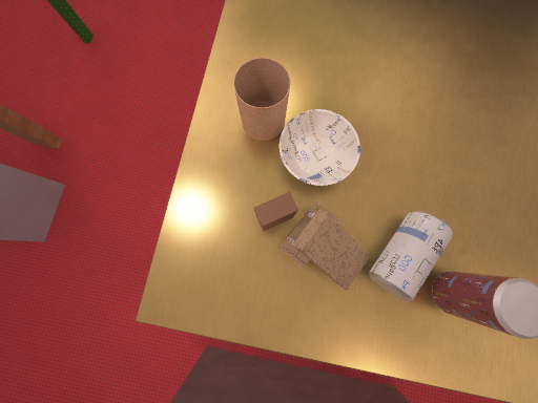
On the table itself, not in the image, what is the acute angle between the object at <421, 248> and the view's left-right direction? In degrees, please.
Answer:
53 deg
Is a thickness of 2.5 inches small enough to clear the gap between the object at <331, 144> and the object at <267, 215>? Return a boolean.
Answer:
false
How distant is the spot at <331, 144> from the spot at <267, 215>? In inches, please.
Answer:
7.6 inches
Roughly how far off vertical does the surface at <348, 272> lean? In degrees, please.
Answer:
55 deg
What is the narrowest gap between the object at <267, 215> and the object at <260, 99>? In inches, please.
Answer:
4.5 inches
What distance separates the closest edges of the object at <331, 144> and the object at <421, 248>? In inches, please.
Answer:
4.3 inches
